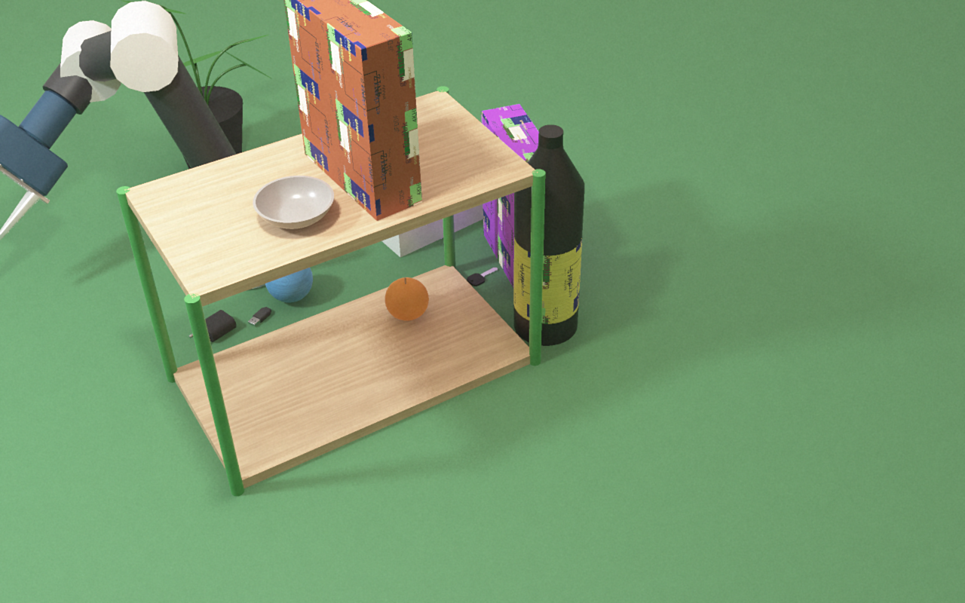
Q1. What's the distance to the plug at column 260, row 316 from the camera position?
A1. 5.2 feet

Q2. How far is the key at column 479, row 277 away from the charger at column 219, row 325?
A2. 1.2 feet

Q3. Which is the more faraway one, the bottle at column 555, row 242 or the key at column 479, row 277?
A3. the key

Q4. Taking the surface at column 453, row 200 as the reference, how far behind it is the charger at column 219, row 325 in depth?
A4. 0.9 feet

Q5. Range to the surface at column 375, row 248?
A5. 5.6 feet

